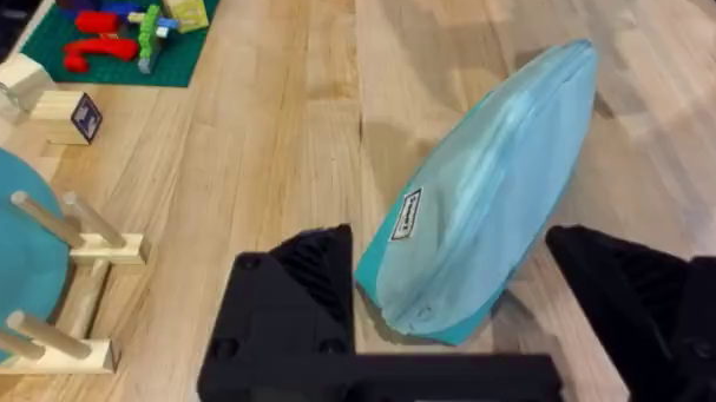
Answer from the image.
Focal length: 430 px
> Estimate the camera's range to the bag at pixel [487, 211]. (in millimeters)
200 mm.
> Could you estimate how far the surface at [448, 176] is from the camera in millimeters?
219 mm.
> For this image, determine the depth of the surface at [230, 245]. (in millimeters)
288 mm.
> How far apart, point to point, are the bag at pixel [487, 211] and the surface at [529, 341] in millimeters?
108 mm.
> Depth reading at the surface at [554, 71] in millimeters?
248 mm.
